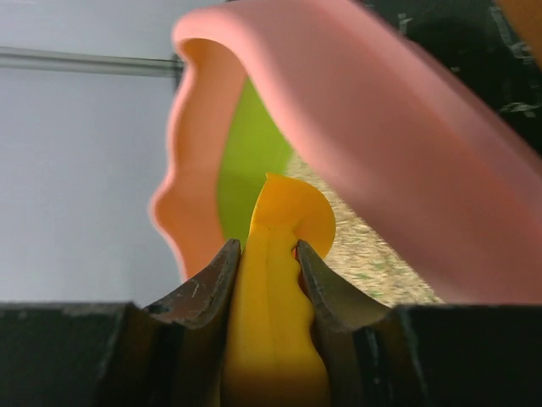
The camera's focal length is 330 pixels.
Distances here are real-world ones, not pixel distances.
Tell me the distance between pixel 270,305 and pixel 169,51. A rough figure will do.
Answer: 0.72 m.
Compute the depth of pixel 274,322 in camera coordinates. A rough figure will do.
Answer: 0.08 m.
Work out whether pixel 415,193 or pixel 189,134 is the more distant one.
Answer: Pixel 189,134.
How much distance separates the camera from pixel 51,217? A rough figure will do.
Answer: 0.68 m.
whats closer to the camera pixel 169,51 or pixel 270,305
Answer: Pixel 270,305.
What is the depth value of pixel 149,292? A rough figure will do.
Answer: 0.80 m.
